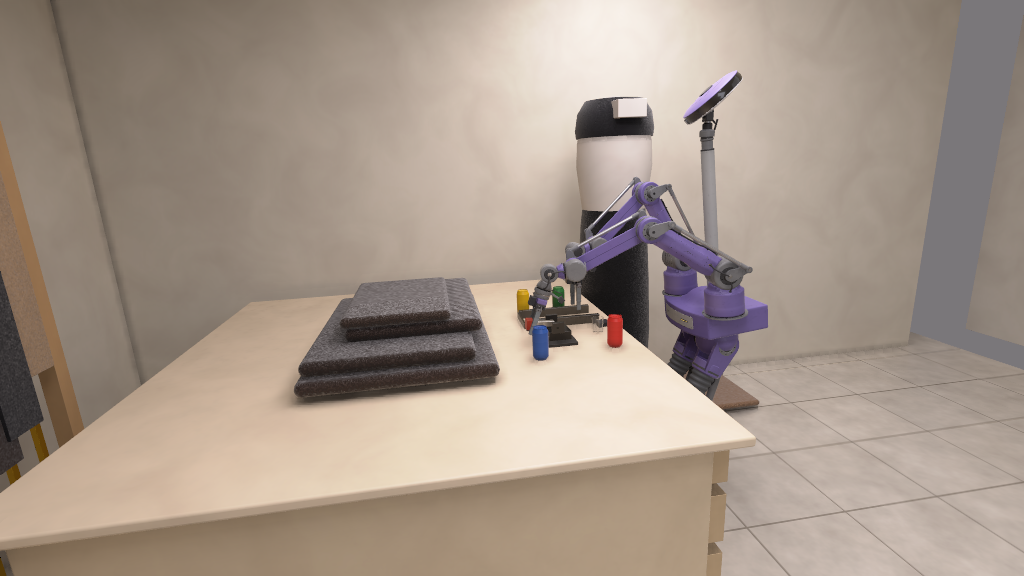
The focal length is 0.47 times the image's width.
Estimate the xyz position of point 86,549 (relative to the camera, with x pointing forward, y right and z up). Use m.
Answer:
(1.109, -0.944, -0.580)

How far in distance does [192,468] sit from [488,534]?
2.445 ft

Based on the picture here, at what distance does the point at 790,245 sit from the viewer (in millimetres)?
3454

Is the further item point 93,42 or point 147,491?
point 93,42

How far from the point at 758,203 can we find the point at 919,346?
5.975ft

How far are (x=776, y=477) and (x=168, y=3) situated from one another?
3795 millimetres

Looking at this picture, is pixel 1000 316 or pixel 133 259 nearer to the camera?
pixel 133 259

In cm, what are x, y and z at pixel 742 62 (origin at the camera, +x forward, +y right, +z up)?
(310.5, 143.1, 140.0)

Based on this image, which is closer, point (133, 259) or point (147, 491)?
point (147, 491)

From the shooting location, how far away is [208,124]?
106.43 inches

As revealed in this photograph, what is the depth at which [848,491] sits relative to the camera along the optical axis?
2217 mm

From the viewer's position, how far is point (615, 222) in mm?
2166

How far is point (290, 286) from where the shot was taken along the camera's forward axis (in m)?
2.968

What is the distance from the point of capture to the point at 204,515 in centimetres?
106.3

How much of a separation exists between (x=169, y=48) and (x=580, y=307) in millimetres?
2500

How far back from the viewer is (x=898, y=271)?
11.973 feet

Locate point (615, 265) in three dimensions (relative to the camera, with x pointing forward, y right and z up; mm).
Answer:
(2553, 528, 115)

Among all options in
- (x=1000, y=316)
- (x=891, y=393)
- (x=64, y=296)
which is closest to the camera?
(x=64, y=296)

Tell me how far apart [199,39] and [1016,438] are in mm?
4692

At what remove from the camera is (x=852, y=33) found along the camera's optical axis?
3.179m

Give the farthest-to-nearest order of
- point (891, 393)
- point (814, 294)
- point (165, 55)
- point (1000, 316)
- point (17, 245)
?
point (1000, 316)
point (814, 294)
point (891, 393)
point (165, 55)
point (17, 245)

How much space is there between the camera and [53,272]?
2349 mm

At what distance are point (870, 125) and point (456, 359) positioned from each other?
3.372 m
